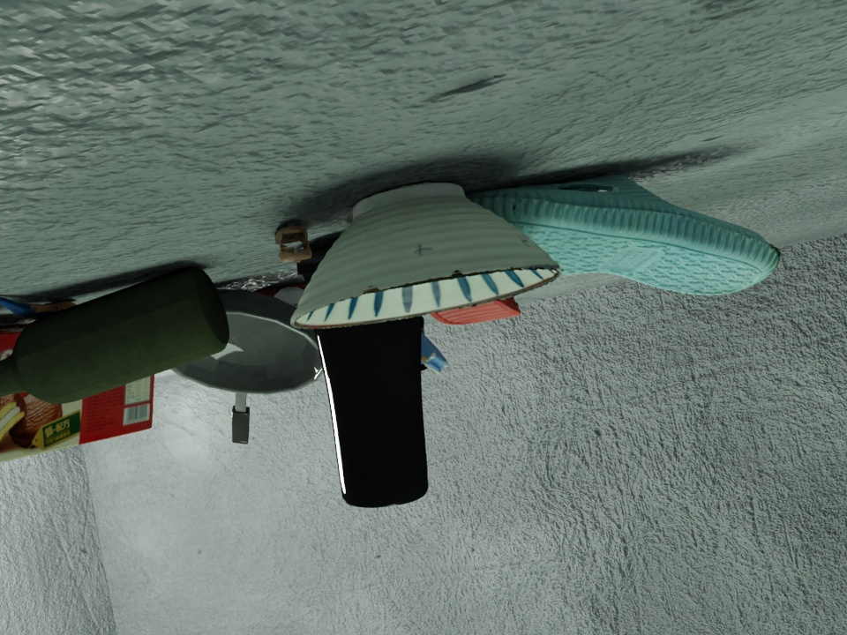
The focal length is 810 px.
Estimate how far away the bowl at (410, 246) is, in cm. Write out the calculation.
Edge pixels: (291, 318), (559, 265)
Physical span parallel to the image plane ≈ 17.7 cm
Span in pixels = √((559 - 291)² + (318 - 265)²) = 273 px
Depth = focal length · physical span / span in pixels = 810 · 17.7 / 273 = 52.5 cm
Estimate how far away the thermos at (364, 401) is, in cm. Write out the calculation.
Edge pixels: (365, 324), (387, 506)
Physical span parallel to the image plane ≈ 15.2 cm
Span in pixels = √((387 - 365)² + (506 - 324)²) = 183 px
Depth = focal length · physical span / span in pixels = 810 · 15.2 / 183 = 67.3 cm
